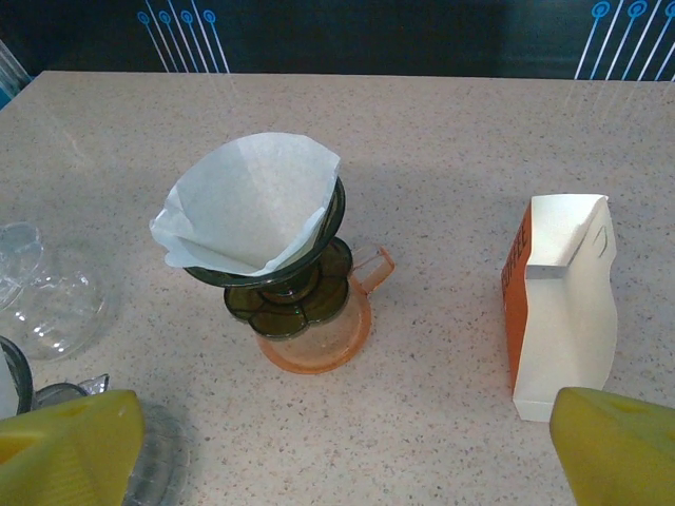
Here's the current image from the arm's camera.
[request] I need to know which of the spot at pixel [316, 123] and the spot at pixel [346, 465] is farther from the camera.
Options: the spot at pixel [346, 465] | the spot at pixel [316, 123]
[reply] the spot at pixel [316, 123]
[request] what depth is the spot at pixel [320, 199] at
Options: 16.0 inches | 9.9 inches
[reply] 9.9 inches
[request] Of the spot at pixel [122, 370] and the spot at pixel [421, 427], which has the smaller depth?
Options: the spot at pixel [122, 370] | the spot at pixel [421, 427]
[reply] the spot at pixel [421, 427]
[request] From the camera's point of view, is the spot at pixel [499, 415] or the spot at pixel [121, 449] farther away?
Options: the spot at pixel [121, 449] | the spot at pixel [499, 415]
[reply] the spot at pixel [499, 415]
